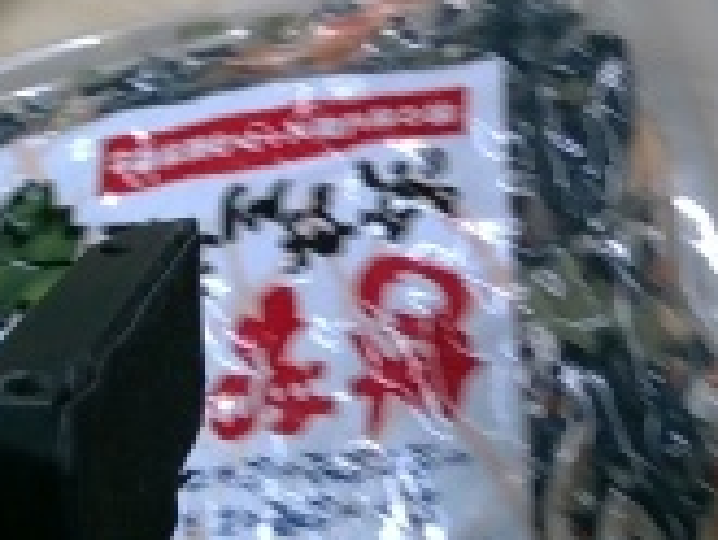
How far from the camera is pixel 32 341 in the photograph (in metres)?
0.077

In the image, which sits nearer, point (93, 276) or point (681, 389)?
point (93, 276)

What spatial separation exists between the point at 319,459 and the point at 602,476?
4.5 cm

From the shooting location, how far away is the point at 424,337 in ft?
0.523

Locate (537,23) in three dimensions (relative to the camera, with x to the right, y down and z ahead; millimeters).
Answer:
(35, -49, 184)

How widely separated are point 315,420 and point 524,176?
0.056 m

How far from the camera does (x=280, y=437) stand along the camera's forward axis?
16.1cm

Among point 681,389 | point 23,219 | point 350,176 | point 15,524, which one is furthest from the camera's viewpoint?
point 23,219

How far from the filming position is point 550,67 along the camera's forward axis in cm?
17.7

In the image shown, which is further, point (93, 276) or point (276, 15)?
point (276, 15)

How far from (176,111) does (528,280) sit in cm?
8.4

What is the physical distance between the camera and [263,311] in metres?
0.171

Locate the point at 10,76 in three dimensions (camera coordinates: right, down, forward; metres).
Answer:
(-0.081, -0.045, 0.222)

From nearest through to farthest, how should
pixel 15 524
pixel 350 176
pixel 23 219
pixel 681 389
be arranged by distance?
pixel 15 524 → pixel 681 389 → pixel 350 176 → pixel 23 219

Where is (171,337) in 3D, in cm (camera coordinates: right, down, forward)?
(-1.8, 0.6, 9.1)

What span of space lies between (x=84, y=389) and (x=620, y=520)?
0.097 m

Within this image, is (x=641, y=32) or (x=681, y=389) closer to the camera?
(x=681, y=389)

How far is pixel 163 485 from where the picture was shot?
0.089m

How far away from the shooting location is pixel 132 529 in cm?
8.1

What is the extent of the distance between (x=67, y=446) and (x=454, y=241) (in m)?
0.105

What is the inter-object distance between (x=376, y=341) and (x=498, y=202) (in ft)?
0.107

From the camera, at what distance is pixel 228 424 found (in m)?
0.165

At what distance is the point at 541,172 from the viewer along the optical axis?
6.59 inches
